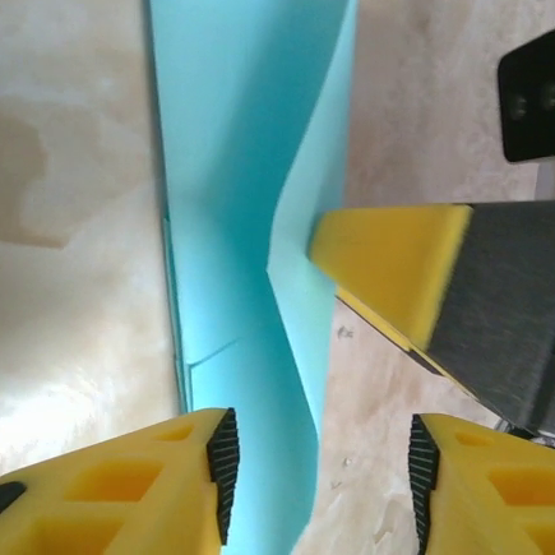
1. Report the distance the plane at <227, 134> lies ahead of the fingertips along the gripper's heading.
71 mm
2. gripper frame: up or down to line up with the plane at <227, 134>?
up
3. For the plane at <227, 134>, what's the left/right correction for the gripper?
left by 27 mm
